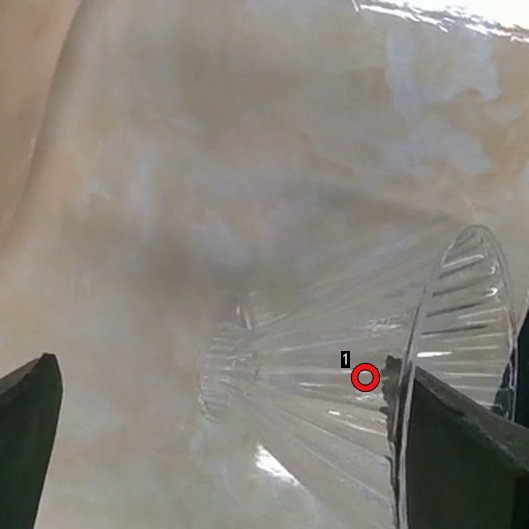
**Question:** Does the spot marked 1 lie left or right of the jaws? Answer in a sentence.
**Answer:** The lateral correction needed for the spot marked 1 is to the right.

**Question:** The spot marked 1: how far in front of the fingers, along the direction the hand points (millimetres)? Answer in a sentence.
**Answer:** The approach-axis offset between the TCP and the spot marked 1 is 32 mm.

